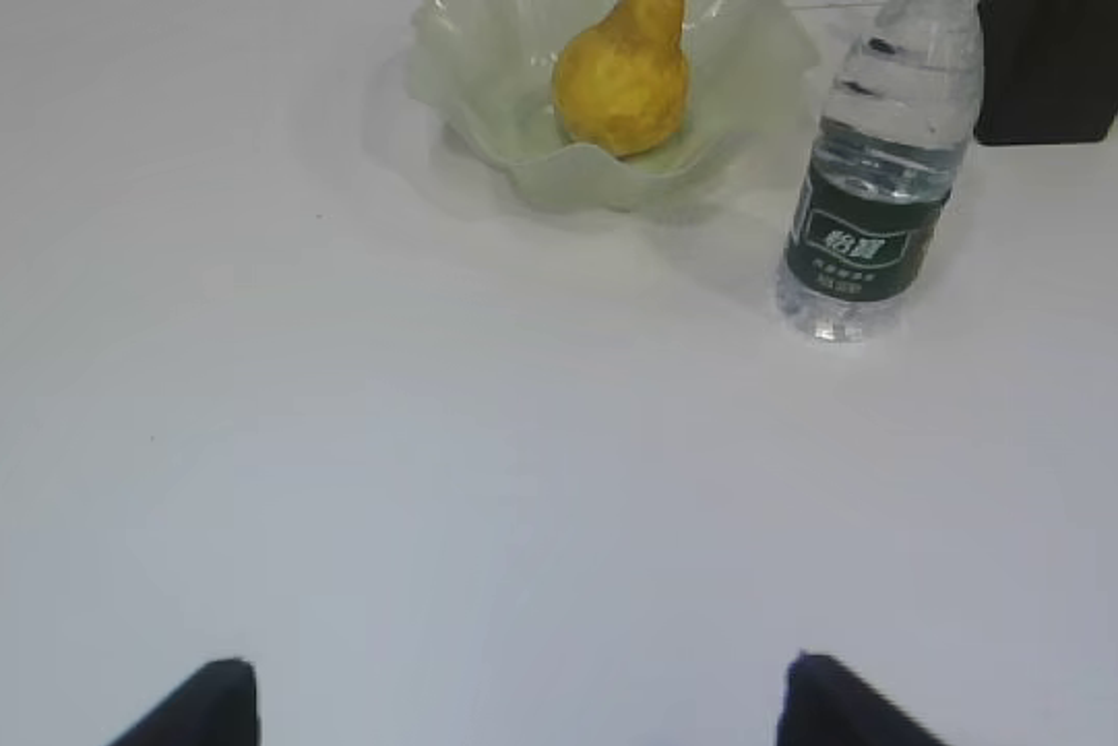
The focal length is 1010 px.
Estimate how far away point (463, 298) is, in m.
0.49
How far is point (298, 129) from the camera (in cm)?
57.6
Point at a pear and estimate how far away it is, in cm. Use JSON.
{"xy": [623, 79], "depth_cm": 51.5}
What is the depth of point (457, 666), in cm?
36.9
